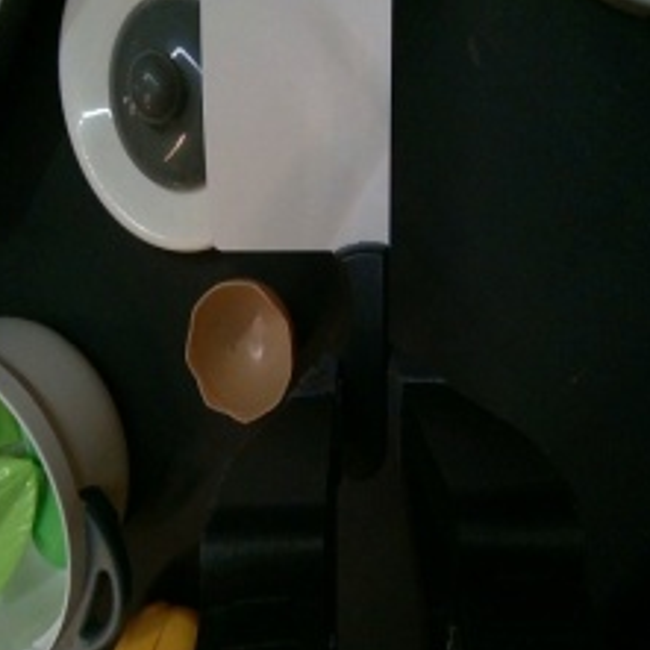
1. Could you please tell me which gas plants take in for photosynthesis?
Carbon dioxide
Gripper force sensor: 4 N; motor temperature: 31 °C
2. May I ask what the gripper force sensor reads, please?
4 N
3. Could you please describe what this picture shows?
A black gripper holds a white, flat-bladed tool with a black handle above a dark surface, with a lid, a small brown eggshell-like cup and a pot with green items nearby.
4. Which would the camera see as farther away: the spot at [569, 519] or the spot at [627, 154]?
spot at [627, 154]
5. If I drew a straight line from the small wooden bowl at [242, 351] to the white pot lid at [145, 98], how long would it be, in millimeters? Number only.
79
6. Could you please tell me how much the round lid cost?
Sorry, the photo can't show that.
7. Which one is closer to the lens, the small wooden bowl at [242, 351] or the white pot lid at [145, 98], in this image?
white pot lid
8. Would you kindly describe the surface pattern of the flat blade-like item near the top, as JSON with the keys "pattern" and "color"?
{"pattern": "plain", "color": "white"}
